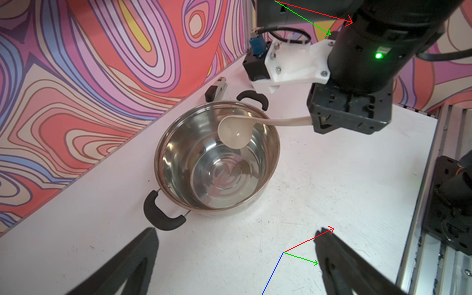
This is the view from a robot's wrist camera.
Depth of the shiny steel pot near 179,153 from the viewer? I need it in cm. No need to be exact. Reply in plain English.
The camera is 40 centimeters from the shiny steel pot near 179,153.
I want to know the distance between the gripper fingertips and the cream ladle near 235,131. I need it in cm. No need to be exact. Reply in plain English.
That's about 30 centimeters.
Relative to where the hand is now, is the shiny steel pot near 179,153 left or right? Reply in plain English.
Left.
